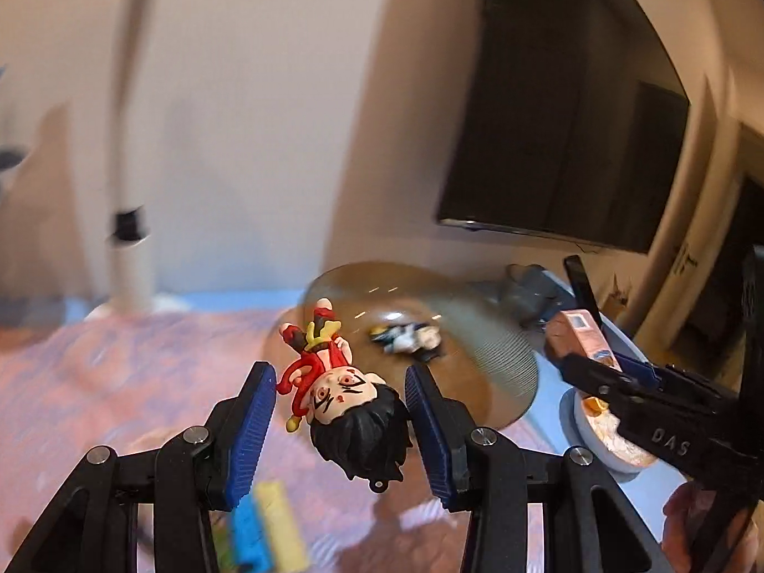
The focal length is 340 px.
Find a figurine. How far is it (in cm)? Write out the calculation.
Location: (417, 339)
Endpoints: (380, 344), (441, 342)
Size in pixels = √((441 - 380)² + (344 - 342)²) = 61 px
True size ≈ 7.2 cm
Distance = focal length × true size / size in pixels = 340 × 7.2 / 61 = 40.1 cm
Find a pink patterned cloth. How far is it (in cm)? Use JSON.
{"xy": [102, 384], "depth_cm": 25.5}
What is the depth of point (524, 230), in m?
0.444
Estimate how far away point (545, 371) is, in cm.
43.2
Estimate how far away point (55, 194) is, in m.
0.292
